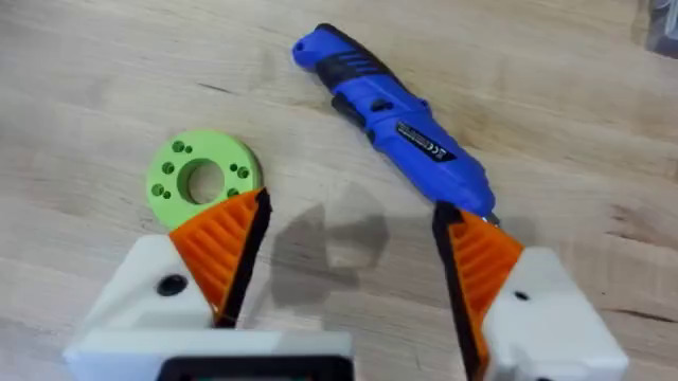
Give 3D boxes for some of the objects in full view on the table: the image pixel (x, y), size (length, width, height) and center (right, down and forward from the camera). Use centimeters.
blue electric screwdriver: [400, 125]; [19.8, 5.0, 4.3]; [4.3, -5.3, 31.2] cm
green plastic ring: [168, 198]; [8.9, 6.6, 2.0]; [-11.3, -1.5, 32.0] cm

